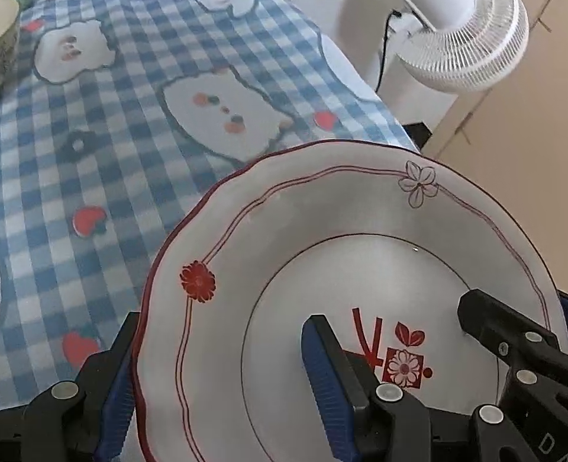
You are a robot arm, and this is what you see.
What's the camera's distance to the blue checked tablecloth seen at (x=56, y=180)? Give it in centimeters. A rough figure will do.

The z-distance from the camera to the blue checked tablecloth seen at (x=56, y=180) is 21 centimeters.

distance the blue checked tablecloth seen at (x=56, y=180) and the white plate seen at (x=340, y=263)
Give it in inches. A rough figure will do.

The distance of the blue checked tablecloth seen at (x=56, y=180) from the white plate seen at (x=340, y=263) is about 7 inches.

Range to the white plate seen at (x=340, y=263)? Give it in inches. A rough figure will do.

The white plate seen at (x=340, y=263) has a depth from the camera of 6 inches.

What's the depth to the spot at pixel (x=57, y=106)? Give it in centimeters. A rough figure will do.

The spot at pixel (x=57, y=106) appears at a camera distance of 23 centimeters.

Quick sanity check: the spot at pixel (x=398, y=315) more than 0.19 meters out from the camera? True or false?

false

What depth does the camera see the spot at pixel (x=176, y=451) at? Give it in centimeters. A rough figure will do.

The depth of the spot at pixel (x=176, y=451) is 8 centimeters.

